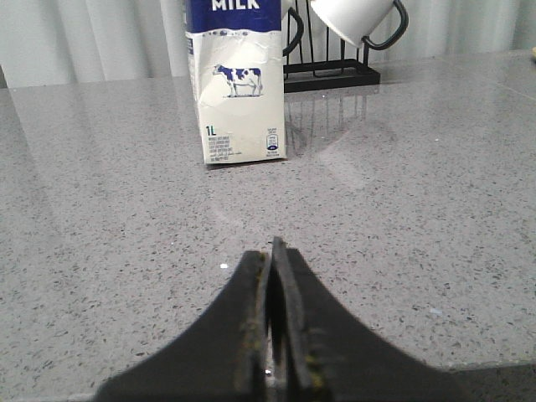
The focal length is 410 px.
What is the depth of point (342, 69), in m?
0.684
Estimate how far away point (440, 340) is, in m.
0.182
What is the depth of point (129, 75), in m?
0.737
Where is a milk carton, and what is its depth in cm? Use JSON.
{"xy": [233, 35], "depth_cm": 31.6}
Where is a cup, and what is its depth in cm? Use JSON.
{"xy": [353, 18], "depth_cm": 52.6}
